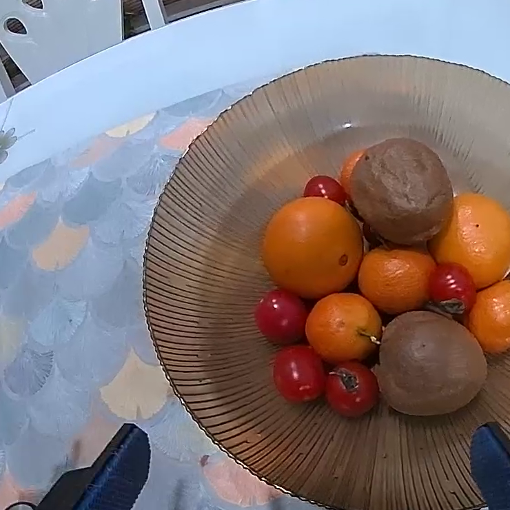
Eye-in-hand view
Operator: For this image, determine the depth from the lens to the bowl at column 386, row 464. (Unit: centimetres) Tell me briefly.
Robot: Looks like 20.1 centimetres.
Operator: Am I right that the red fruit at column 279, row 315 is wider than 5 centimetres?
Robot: No.
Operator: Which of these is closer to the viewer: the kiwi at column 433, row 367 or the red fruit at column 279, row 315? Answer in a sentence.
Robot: It looks like the kiwi is nearer.
